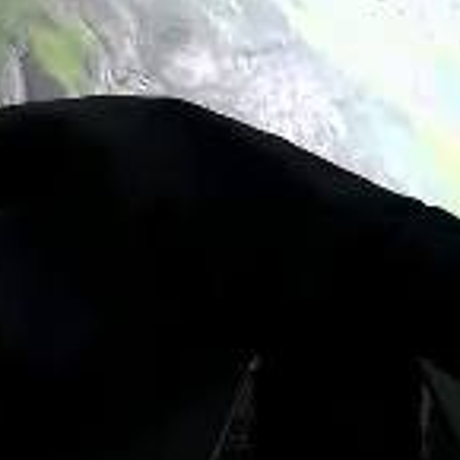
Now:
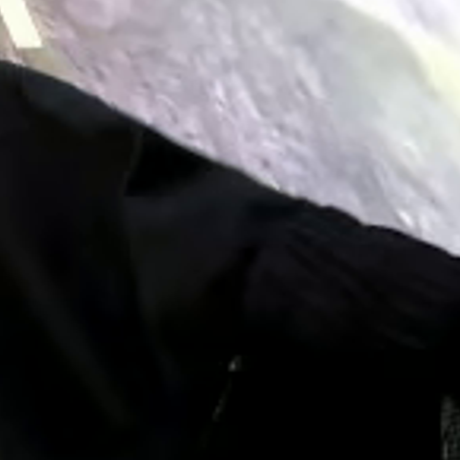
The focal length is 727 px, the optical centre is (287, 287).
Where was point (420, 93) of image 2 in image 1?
[436, 149]
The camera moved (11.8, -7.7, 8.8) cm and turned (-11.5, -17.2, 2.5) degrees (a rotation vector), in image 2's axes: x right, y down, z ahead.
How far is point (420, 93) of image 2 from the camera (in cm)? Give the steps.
In image 1: (436, 149)
Lens distortion: small
With the camera's turn undone = (436, 149) rotated by (11.5, 17.2, -2.5) degrees = (696, -52)
Shift in x = 696 − 420 = 276 px
Pixels from centre = 696 − 287 = 409 px
Depth = (focal length × move right − pixels from centre × move ahead) / shift = (727 × 11.8 − 409 × 8.8) / 276 = (8578.6 − 3599.2) / 276 = 4979.4 / 276 = 18.0 cm
